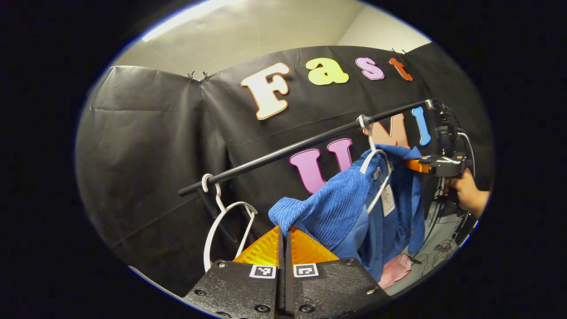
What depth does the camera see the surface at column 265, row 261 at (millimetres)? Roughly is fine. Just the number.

72

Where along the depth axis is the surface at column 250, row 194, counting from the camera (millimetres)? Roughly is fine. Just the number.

660

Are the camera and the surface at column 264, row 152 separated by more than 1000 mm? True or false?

false

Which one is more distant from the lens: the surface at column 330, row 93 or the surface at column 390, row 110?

surface at column 330, row 93

